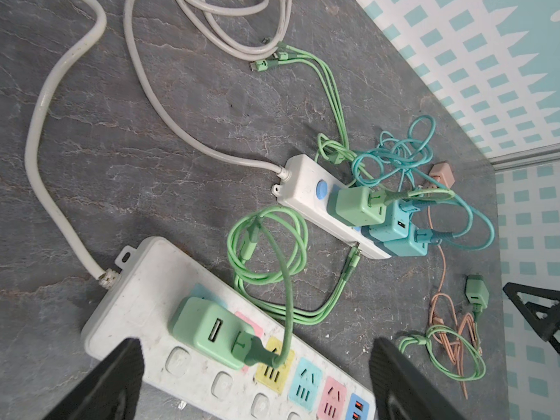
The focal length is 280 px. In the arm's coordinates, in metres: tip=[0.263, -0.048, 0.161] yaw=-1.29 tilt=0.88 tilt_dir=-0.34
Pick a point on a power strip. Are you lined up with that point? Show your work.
Power strip: at (261, 399)
Where the gripper would land, going straight down: (146, 308)
Offset right in the image: about 0.097 m
Offset up in the image: about -0.074 m
Image right, in the arm's axes = (cos(yaw), sin(yaw)) = (cos(-1.29), sin(-1.29)) = (0.277, -0.961)
Image up, in the arm's axes = (-sin(yaw), cos(yaw)) = (0.961, 0.277)
Move = offset right * image right + offset up * image up = 0.097 * (0.277, -0.961) + (-0.074) * (0.961, 0.277) = (-0.044, -0.114) m
New position = tip + move = (0.263, -0.048) + (-0.044, -0.114) = (0.219, -0.162) m
Distance to move = sqrt((-0.044)^2 + (-0.114)^2) = 0.122 m
Lined up (within 0.02 m)? 0.122 >= 0.02, so no
